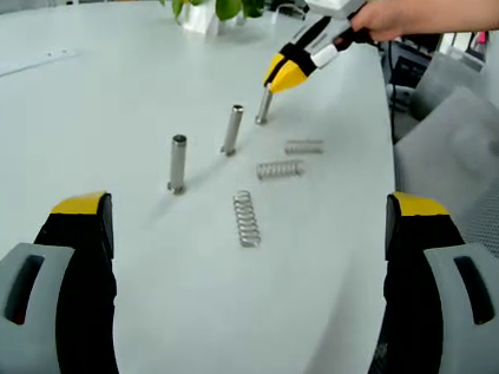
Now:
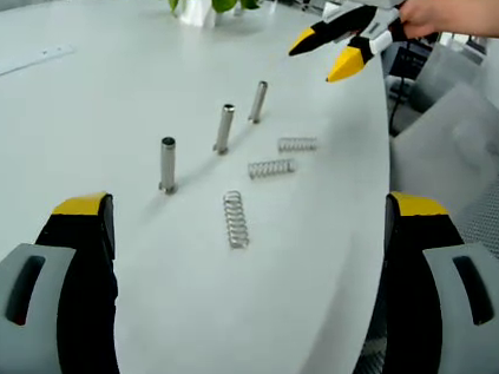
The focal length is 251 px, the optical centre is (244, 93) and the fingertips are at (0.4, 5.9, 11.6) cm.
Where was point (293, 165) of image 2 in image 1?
[300, 167]
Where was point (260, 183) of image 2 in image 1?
[268, 184]
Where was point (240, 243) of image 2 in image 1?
[250, 241]
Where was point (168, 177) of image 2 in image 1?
[177, 177]
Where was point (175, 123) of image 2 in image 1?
[182, 125]
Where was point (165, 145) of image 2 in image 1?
[176, 143]
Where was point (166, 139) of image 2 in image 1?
[177, 137]
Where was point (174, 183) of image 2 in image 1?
[183, 183]
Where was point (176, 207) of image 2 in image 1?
[185, 206]
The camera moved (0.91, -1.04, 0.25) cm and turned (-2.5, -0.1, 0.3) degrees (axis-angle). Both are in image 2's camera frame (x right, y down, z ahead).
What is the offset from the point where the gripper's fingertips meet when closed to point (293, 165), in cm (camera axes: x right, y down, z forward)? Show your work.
In image 1: (300, 167)
Lens distortion: small
With the camera's turn undone = (300, 167) rotated by (2.5, 0.1, -0.3) degrees = (300, 155)
Parallax in y = 155 - 165 = -10 px
Pixels from centre = 155 - 93 = 62 px
Depth = (focal length * move down - pixels from centre * move ahead) / parallax = (251 * (-1.04) - 62 * 0.25) / (-10) = (-261.04 - 15.5) / (-10) = -276.54 / (-10) = 27.7 cm
Right of the camera: about 5.6 cm
Down from the camera: about 8.3 cm
Offset = (right, down, depth) - fingertips = (5.6, 8.3, 27.7) - (0.4, 5.9, 11.6) = (5.2, 2.4, 16.1) cm
Would closing now pinch that exact spot? no
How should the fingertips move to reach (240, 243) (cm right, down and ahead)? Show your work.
In image 1: (250, 241)
Lens distortion: significant, but it mostly cancels in the depth
With the camera's turn undone = (250, 241) rotated by (2.5, 0.1, -0.3) degrees = (251, 227)
Parallax in y = 227 - 243 = -16 px
Pixels from centre = 227 - 93 = 134 px
Depth = (focal length * move down - pixels from centre * move ahead) / parallax = (251 * (-1.04) - 134 * 0.25) / (-16) = (-261.04 - 33.5) / (-16) = -294.54 / (-16) = 18.4 cm
Right of the camera: about -0.4 cm
Down from the camera: about 12.6 cm
Offset = (right, down, depth) - fingertips = (-0.4, 12.6, 18.4) - (0.4, 5.9, 11.6) = (-0.8, 6.7, 6.8) cm
Would closing now pinch that exact spot? no
